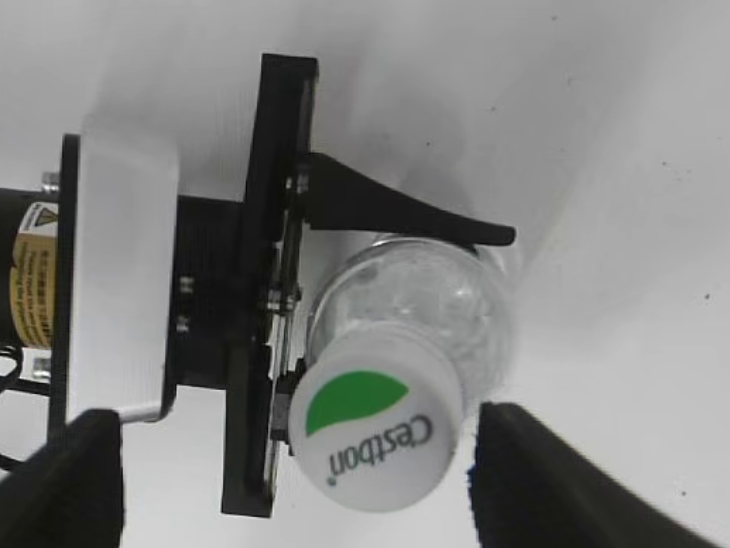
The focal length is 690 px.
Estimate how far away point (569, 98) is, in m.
0.260
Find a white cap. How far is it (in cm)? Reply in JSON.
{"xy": [377, 408], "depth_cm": 11.7}
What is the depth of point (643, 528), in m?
0.081
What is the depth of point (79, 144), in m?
0.144
